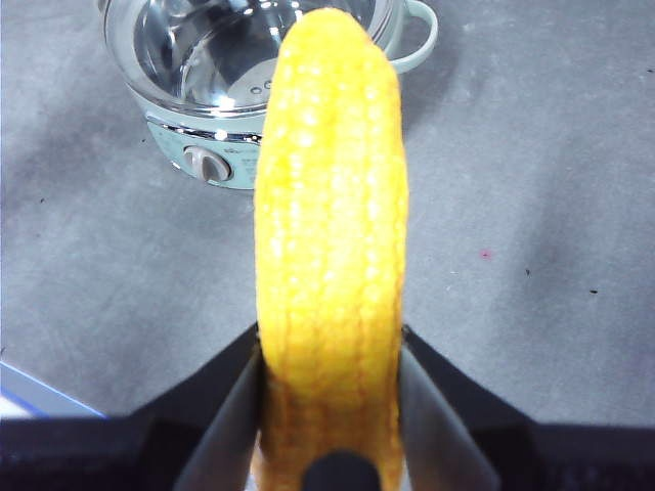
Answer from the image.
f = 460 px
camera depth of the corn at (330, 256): 0.097 m
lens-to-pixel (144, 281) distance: 0.436 m
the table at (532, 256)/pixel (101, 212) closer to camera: The table at (532, 256)
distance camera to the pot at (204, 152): 0.361 m
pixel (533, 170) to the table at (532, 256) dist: 0.086 m
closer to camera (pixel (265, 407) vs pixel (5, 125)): Pixel (265, 407)
